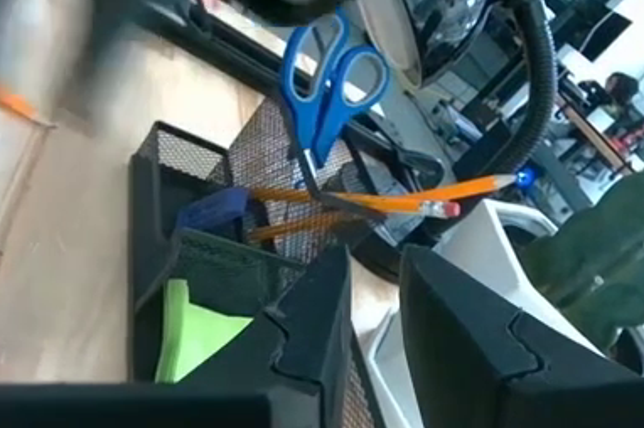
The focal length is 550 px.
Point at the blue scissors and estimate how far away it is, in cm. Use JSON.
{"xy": [322, 107], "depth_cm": 34.7}
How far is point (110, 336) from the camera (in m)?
0.259
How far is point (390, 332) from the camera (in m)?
0.348
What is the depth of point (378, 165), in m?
0.629
